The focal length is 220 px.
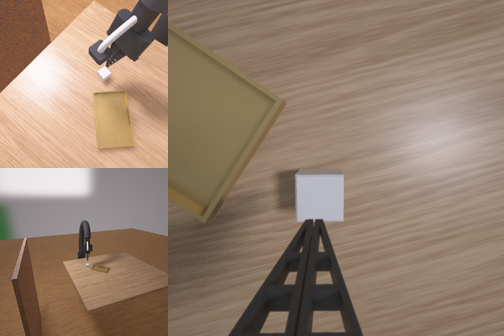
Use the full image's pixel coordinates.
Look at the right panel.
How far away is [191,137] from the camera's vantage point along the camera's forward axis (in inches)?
5.93

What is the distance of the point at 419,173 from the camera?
0.540 ft

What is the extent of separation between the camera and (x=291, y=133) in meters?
0.157

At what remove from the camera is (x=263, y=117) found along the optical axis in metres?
0.151

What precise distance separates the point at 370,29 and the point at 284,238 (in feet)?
0.524

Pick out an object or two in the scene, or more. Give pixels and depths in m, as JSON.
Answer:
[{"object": "block", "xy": [319, 195], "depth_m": 0.133}]

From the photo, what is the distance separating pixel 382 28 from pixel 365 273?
0.178m

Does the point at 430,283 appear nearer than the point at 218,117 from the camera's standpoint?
No

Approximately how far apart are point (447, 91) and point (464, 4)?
0.190 ft

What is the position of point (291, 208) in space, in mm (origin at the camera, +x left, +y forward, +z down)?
(33, 163, 30)

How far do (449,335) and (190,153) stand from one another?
24.4 centimetres

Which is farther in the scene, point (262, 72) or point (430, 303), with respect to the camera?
point (430, 303)

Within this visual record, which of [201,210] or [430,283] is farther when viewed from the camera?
[430,283]

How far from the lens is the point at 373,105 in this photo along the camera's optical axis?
0.157m

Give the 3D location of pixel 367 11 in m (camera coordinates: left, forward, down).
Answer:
(-0.021, 0.150, -0.106)

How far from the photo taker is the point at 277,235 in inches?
6.49

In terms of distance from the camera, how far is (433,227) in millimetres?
170

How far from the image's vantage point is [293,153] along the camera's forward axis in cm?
15.8
